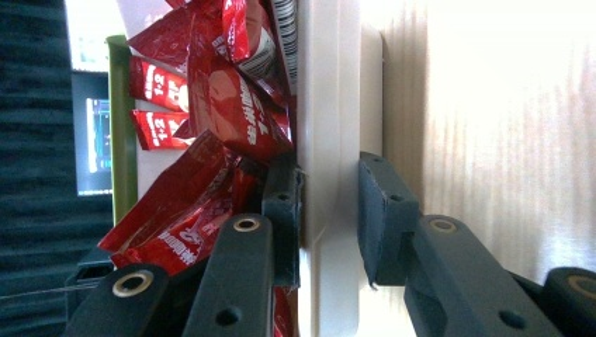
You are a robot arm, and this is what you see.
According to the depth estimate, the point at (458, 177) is 106 mm from the camera.
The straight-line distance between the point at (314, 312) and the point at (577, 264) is 71 mm.
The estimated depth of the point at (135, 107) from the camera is 193 mm.
